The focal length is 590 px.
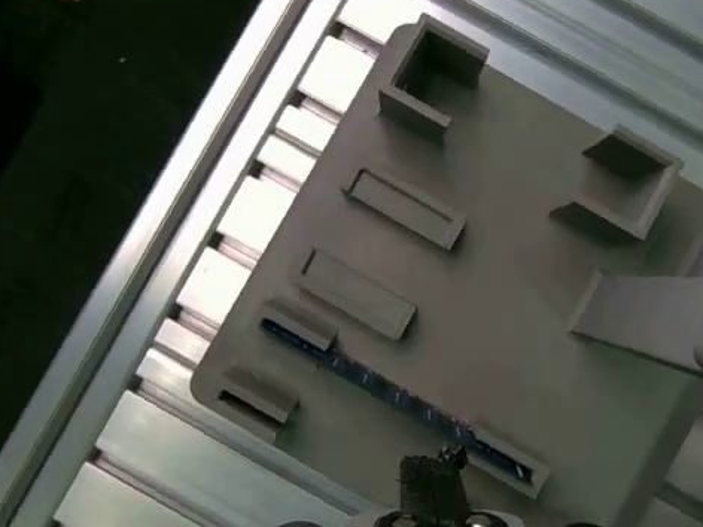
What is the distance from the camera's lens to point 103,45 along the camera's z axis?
1.136 m

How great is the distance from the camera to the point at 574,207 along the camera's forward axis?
24.4 centimetres

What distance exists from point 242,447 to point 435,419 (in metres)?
0.095

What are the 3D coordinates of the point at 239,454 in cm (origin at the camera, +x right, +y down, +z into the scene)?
(-5.3, 9.1, 28.8)

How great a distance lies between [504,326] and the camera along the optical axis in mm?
274

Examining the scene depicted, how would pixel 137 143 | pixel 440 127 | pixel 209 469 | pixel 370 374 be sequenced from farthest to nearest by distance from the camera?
pixel 137 143 > pixel 209 469 > pixel 370 374 > pixel 440 127

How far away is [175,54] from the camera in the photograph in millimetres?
1126

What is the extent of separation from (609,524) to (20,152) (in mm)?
1190

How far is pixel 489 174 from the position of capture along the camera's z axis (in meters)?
0.275

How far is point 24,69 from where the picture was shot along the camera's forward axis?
45.10 inches

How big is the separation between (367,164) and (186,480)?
0.567 ft

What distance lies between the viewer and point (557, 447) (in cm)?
27.3

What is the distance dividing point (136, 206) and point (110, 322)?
88.7cm

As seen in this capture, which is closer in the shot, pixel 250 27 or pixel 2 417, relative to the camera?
pixel 250 27

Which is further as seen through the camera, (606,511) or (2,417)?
(2,417)

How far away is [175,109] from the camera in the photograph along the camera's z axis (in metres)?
1.124

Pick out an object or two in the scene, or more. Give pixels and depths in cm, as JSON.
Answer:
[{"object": "grey fixture plate", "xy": [514, 316], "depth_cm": 27.4}]

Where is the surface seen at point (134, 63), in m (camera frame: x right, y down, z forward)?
(-0.408, -0.379, 1.131)
